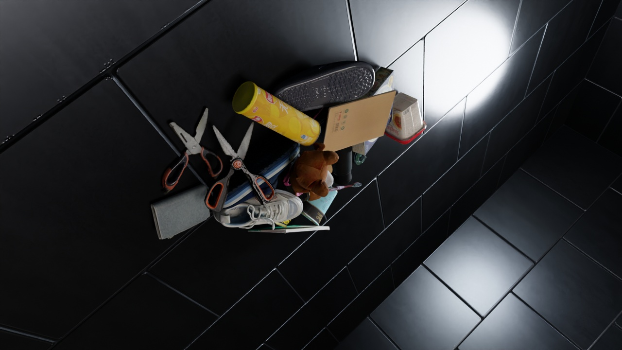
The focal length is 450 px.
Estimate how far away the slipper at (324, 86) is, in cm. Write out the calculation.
Edge pixels: (274, 96), (375, 71)
Physical size across the line of sight ≈ 24.4 cm
Apparent size = √((375 - 274)² + (96 - 71)²) = 104 px
Distance from the camera = focal length · physical size / apparent size = 450 · 24.4 / 104 = 105.6 cm
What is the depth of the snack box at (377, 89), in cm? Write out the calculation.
Edge pixels: (387, 68), (361, 154)
Physical size across the line of sight ≈ 25.4 cm
Apparent size = √((387 - 361)² + (154 - 68)²) = 90 px
Distance from the camera = focal length · physical size / apparent size = 450 · 25.4 / 90 = 127.0 cm
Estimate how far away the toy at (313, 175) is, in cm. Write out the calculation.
Edge pixels: (324, 147), (309, 199)
Physical size across the line of sight ≈ 13.7 cm
Apparent size = √((324 - 309)² + (199 - 147)²) = 54 px
Distance from the camera = focal length · physical size / apparent size = 450 · 13.7 / 54 = 114.2 cm
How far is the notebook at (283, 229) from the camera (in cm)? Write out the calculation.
Edge pixels: (248, 231), (329, 226)
Physical size across the line of sight ≈ 24.3 cm
Apparent size = √((329 - 248)² + (231 - 226)²) = 81 px
Distance from the camera = focal length · physical size / apparent size = 450 · 24.3 / 81 = 135.0 cm
